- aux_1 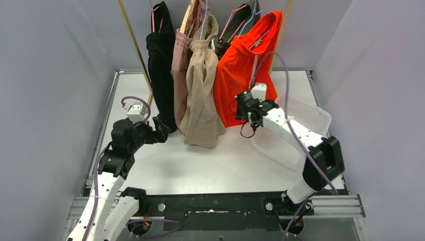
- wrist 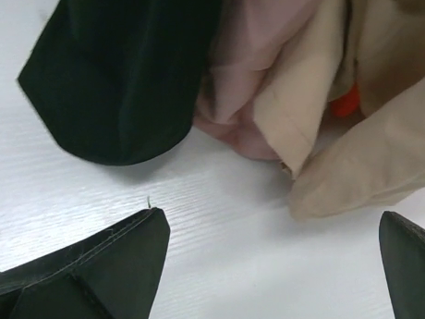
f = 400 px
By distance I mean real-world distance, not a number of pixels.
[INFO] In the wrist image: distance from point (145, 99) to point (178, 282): 15.8 centimeters
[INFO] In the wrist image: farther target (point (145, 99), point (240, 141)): Point (240, 141)
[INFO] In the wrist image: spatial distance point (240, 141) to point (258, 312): 14.4 centimeters
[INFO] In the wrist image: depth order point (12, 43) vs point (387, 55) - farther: Point (12, 43)
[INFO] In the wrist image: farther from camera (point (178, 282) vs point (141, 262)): Point (178, 282)
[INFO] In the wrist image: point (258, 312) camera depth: 32.9 centimeters
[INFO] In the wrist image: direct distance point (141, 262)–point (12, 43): 29.2 centimeters
